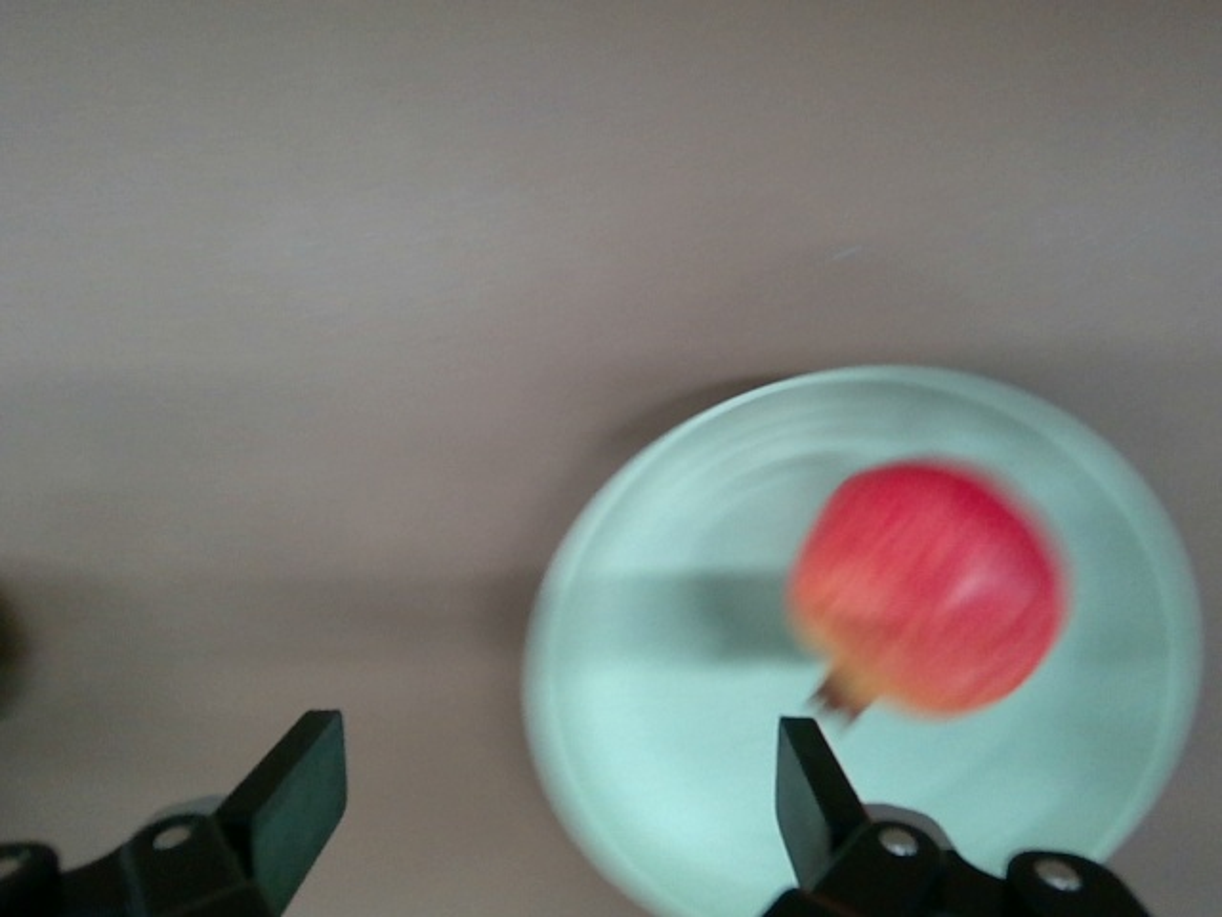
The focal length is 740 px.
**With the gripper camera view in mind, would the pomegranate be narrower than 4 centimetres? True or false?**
false

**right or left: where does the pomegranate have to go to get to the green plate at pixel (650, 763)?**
left

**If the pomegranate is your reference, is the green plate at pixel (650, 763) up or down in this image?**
down

